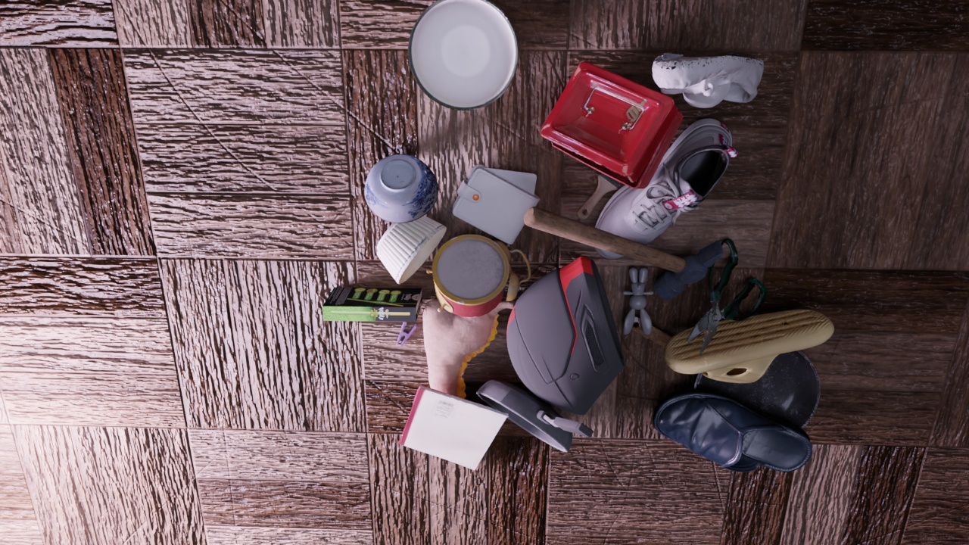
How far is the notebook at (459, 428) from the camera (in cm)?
119.1
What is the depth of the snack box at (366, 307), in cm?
112.9
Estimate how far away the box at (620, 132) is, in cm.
98.2
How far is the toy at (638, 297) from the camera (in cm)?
112.9
